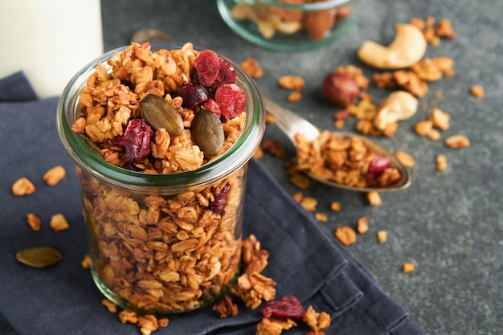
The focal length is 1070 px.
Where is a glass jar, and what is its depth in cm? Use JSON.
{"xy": [163, 214], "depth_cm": 34.1}
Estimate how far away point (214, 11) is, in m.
0.513
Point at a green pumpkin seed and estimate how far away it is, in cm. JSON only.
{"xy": [207, 132], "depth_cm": 33.2}
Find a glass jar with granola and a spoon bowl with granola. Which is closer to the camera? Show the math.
Glass jar with granola: at (163, 170), depth ≈ 33.2 cm
Spoon bowl with granola: at (340, 156), depth ≈ 43.2 cm
Comparison: 33.2 < 43.2
Closer to the camera: glass jar with granola
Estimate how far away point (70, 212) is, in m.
0.405
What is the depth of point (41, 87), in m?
0.431
